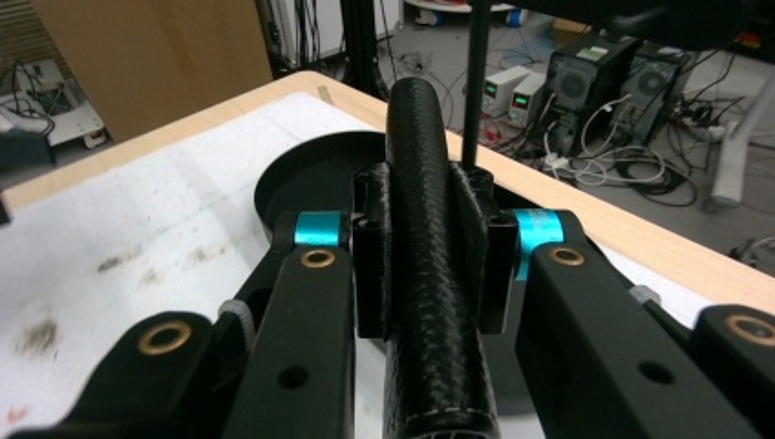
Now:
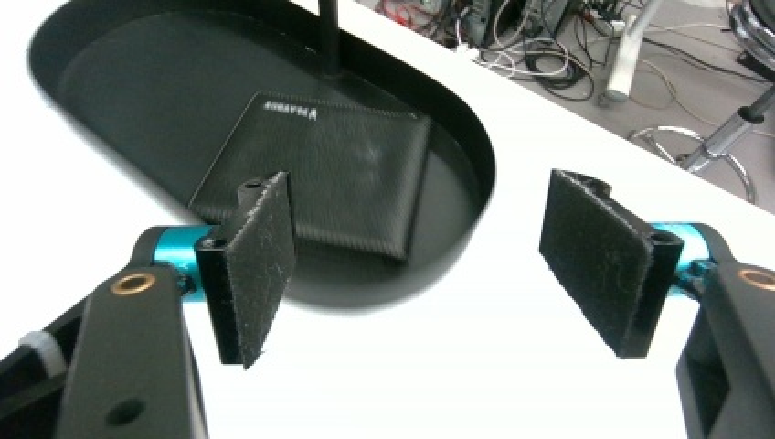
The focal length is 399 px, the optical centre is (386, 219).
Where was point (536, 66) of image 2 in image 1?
[629, 173]
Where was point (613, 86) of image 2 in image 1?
[719, 192]
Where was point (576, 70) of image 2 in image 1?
[674, 176]
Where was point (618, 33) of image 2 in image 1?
[718, 139]
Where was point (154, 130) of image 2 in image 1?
hidden
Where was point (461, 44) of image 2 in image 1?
[549, 154]
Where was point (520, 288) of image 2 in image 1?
hidden
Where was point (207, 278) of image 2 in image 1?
on the gripper
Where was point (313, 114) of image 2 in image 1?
hidden
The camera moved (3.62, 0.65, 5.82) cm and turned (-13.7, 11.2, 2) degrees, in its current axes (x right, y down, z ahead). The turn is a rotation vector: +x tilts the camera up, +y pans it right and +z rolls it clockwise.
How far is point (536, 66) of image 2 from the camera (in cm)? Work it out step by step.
Match in image 1: (629, 173)
Lens distortion: small
Without the rotation = (629, 173) rotated by (13.7, -11.2, -2) degrees = (539, 74)
Disparity in y = 74 - 66 = 8 px, too small to triangulate
Depth by eye ≈ 140.3 cm
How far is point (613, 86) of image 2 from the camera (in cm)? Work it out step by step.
Match in image 1: (719, 192)
Lens distortion: small
Without the rotation = (719, 192) rotated by (13.7, -11.2, -2) degrees = (613, 93)
Disparity in y = 93 - 86 = 7 px, too small to triangulate
Depth by eye ≈ 127.8 cm
